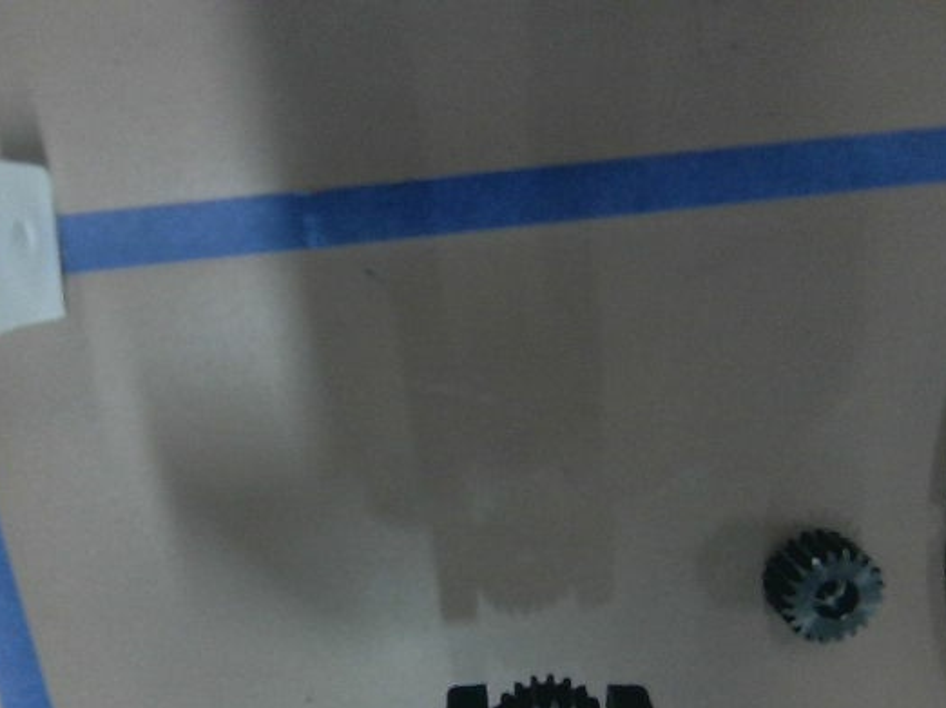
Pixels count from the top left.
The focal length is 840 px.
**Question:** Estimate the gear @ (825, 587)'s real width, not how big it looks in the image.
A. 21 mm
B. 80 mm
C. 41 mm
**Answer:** A.

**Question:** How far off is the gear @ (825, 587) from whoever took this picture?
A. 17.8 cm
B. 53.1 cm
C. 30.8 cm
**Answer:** A.

